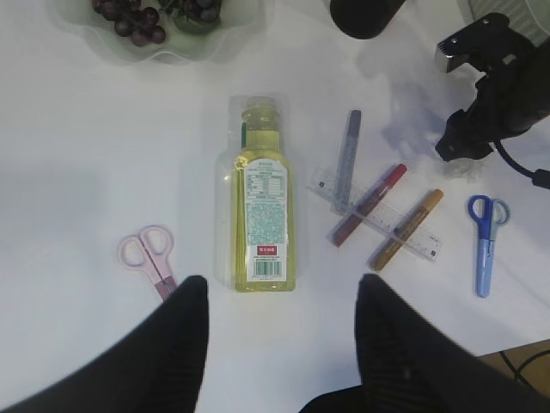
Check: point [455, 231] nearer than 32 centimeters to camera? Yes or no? no
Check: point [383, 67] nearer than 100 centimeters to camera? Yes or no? yes
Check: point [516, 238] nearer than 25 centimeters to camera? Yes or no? no
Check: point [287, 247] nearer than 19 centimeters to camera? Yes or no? no
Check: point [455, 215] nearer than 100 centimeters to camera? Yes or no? yes
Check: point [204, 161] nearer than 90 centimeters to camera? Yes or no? yes
